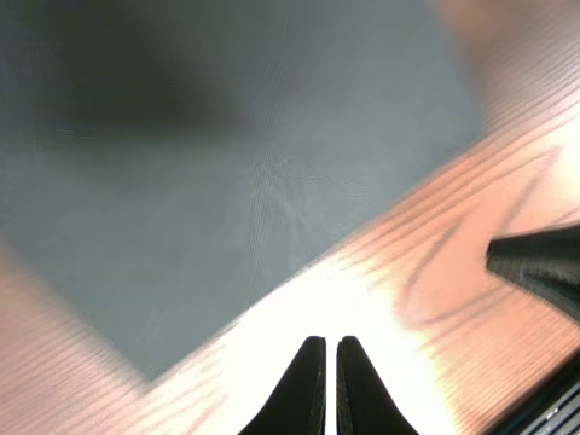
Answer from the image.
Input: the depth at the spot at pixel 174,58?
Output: I'd estimate 146 mm.
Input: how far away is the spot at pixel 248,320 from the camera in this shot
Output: Somewhere near 265 mm.
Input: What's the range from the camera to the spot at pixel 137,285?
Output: The spot at pixel 137,285 sits about 161 mm away.
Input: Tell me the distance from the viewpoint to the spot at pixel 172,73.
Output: Somewhere near 147 mm.
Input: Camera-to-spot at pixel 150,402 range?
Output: Around 261 mm.
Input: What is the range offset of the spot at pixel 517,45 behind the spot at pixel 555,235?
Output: by 110 mm
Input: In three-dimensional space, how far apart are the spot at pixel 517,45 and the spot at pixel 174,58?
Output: Straight line: 251 mm.
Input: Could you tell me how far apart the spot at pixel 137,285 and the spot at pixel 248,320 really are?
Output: About 117 mm, straight-line.
